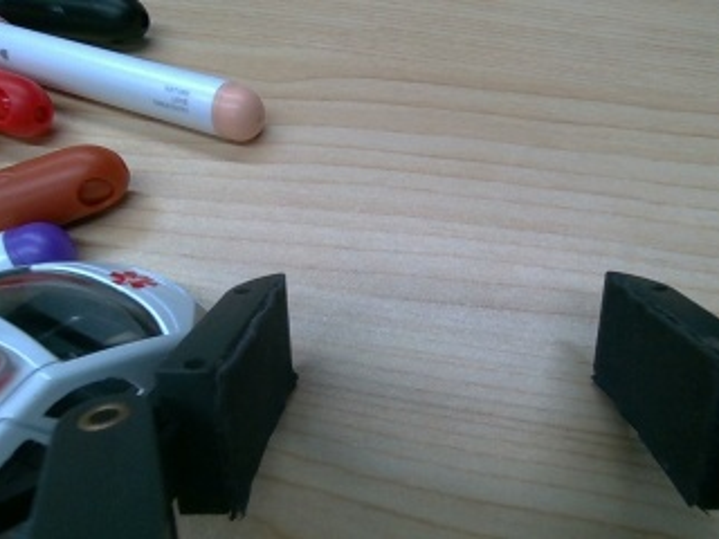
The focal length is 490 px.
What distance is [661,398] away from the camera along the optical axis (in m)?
0.070

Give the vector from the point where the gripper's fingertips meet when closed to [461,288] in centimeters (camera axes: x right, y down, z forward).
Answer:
(0.6, -0.2, 0.6)

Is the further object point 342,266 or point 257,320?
point 342,266

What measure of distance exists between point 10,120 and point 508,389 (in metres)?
0.150

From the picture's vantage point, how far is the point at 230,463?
0.065 meters

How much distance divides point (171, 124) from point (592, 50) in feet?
0.449

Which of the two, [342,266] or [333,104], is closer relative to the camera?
[342,266]

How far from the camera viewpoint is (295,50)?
0.165 meters

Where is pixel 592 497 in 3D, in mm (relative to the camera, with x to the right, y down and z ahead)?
(46, 45, 92)

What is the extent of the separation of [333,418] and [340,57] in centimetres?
11.7

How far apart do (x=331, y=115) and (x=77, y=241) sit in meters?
0.077

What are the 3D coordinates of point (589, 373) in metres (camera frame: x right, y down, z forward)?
(0.051, 0.023, 0.104)

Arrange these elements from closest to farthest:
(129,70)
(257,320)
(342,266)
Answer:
(257,320) < (342,266) < (129,70)

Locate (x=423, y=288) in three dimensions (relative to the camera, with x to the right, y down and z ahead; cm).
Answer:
(1.6, 0.5, 11.8)

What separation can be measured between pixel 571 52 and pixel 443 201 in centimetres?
7.7

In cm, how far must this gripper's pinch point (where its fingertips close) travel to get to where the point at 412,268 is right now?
1.3

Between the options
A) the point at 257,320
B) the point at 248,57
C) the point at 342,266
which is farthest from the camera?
the point at 248,57

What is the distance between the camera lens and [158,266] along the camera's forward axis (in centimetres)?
12.5

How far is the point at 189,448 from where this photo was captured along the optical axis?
6.4cm

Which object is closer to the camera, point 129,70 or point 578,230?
point 578,230

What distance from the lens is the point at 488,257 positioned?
12.1 cm

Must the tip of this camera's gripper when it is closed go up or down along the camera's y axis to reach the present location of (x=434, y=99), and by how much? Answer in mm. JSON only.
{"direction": "up", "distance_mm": 59}

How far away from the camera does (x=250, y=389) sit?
0.071m

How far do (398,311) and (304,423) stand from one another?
0.107ft

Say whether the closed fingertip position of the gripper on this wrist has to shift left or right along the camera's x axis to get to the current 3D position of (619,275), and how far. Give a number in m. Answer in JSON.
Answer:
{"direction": "right", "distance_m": 0.028}

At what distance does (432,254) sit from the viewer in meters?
0.122

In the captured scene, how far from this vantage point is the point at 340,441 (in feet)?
0.333
